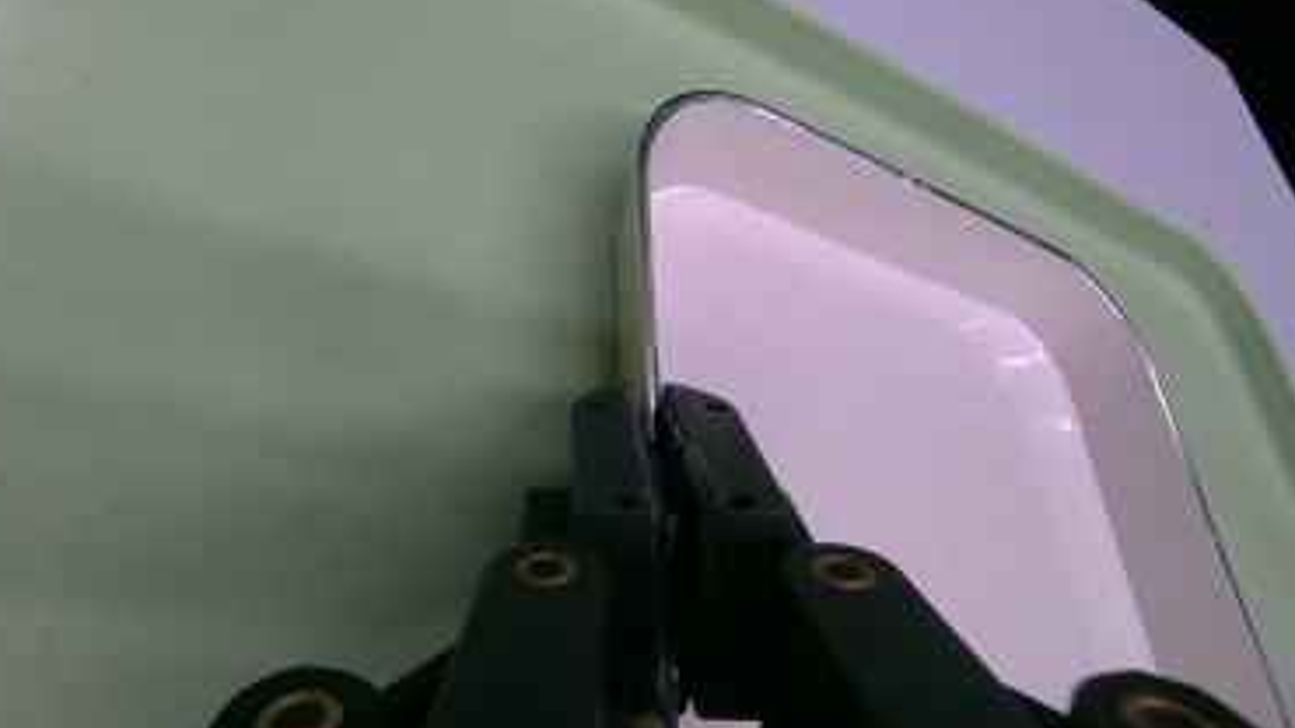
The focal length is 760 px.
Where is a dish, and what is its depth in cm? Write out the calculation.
Pixel: (887, 418)
Endpoints: (643, 170), (1250, 631)
Apparent size = √((1250 − 643)² + (631 − 170)²) = 762 px
Actual size ≈ 15.8 cm
Depth = focal length × actual size ÷ apparent size = 760 × 15.8 ÷ 762 = 15.8 cm
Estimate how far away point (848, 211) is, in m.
0.167
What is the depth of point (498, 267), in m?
0.124
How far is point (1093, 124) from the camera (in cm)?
31.3
